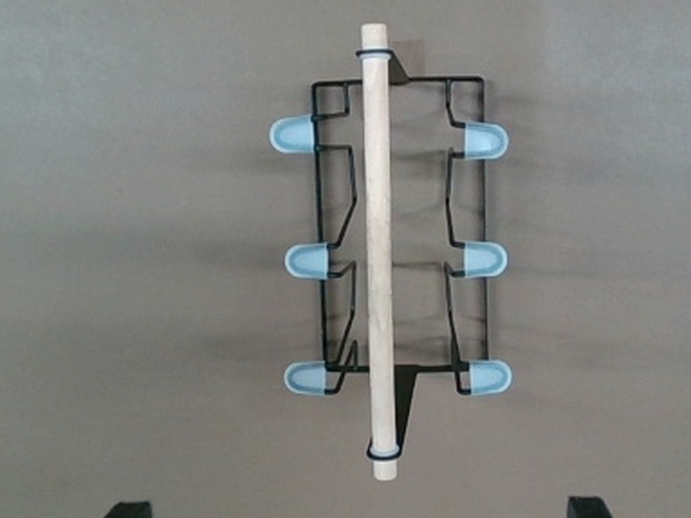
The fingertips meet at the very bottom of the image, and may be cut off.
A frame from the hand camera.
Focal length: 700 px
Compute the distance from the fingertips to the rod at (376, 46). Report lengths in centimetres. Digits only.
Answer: 25.6
